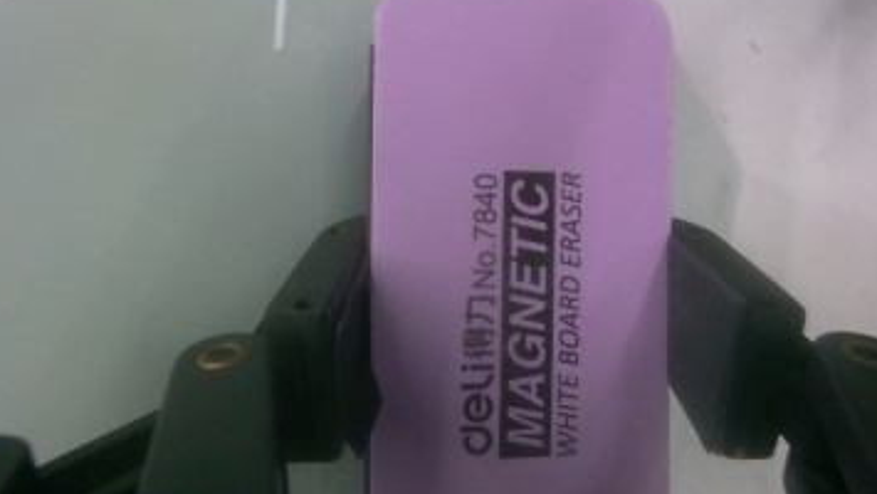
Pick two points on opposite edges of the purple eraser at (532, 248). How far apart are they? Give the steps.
True size: about 4.3 cm
Edge pixels: (371, 247), (662, 250)
Size in the image = sqrt((662 - 371)^2 + (250 - 247)^2) = 291 px
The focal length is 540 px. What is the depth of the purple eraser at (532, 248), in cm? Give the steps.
Depth = focal length * true size / size in the image = 540 * 4.3 / 291 = 8.0 cm
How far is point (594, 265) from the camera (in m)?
0.08
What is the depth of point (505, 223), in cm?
7.7
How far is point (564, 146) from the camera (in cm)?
7.9
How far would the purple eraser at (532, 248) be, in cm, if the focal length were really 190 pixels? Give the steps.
Depth = focal length * true size / size in the image = 190 * 4.3 / 291 = 2.8 cm
